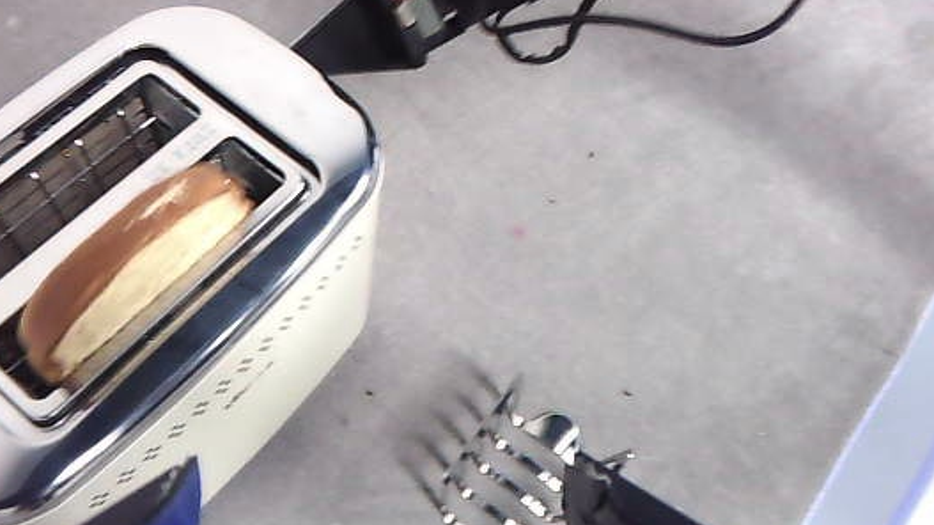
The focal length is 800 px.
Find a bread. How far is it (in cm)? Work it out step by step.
Pixel: (178, 220)
Endpoints: (25, 354), (228, 174)
Size in pixels = √((228 - 25)² + (354 - 174)²) = 271 px
Actual size ≈ 9.9 cm
Depth = focal length × actual size / size in pixels = 800 × 9.9 / 271 = 29.2 cm
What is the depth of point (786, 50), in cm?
64.3
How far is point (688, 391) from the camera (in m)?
0.521
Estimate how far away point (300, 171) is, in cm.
36.5
